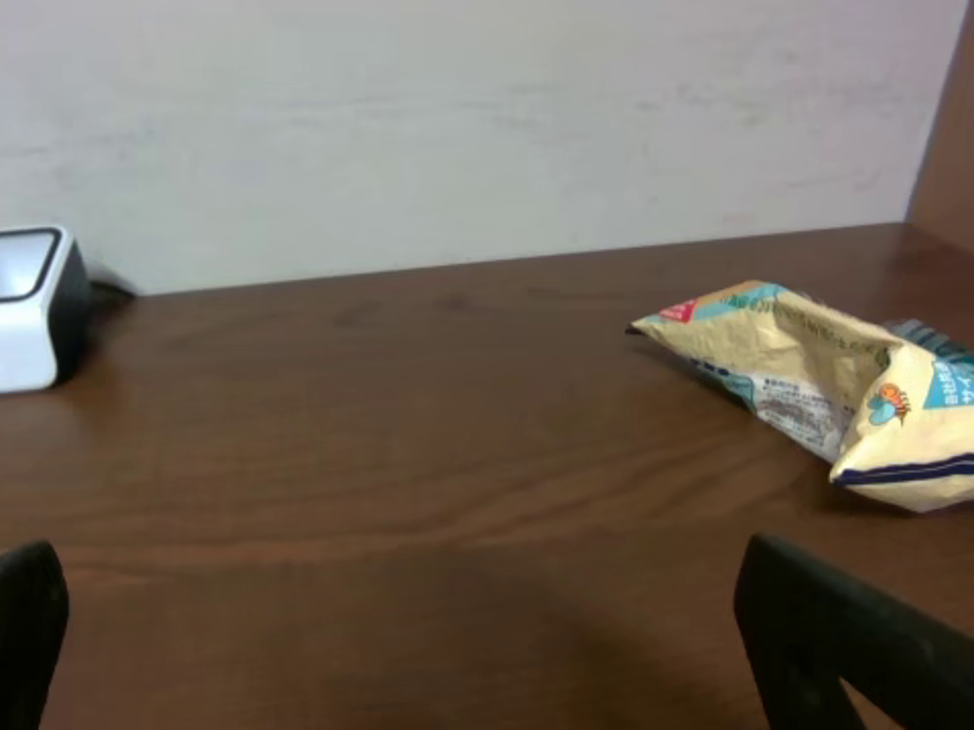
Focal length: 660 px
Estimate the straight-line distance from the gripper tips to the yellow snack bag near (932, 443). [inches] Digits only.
11.2

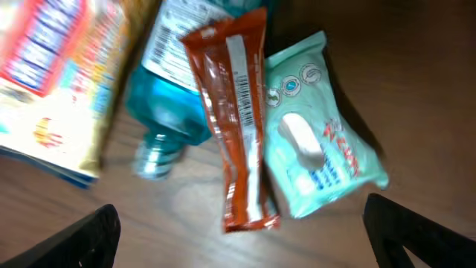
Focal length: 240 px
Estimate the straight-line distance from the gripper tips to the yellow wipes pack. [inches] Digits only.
6.6

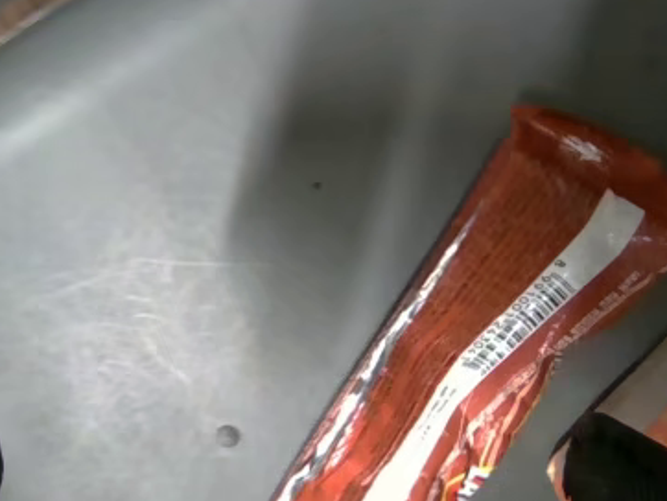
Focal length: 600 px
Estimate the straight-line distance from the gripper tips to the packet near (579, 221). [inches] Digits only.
3.6

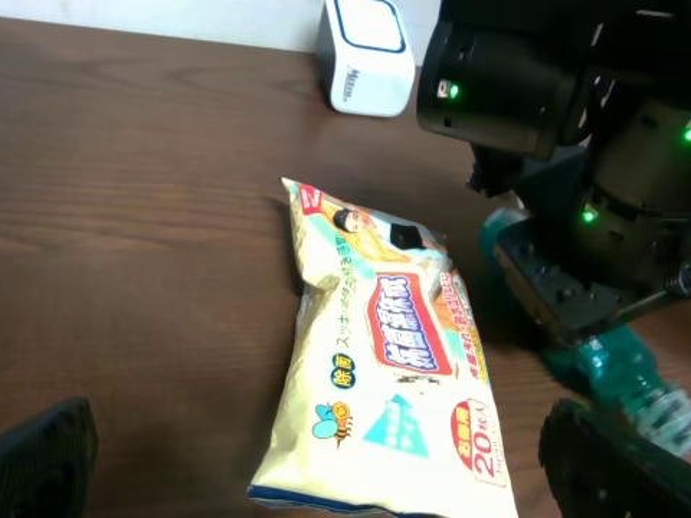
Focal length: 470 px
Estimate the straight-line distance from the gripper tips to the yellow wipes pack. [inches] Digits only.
4.3

